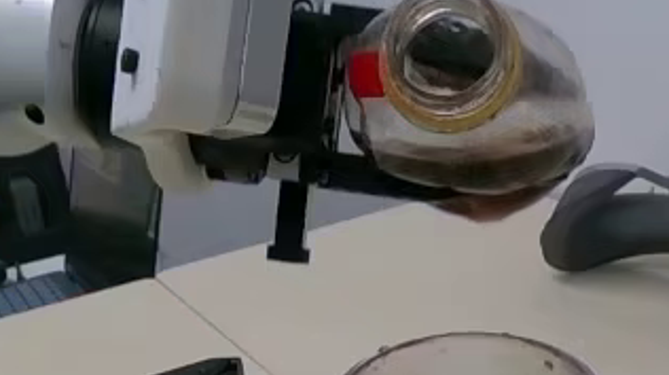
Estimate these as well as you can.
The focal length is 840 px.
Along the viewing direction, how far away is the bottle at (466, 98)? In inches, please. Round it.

Roughly 8 in from the viewpoint.

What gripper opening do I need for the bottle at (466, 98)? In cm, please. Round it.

That'd be about 6 cm.

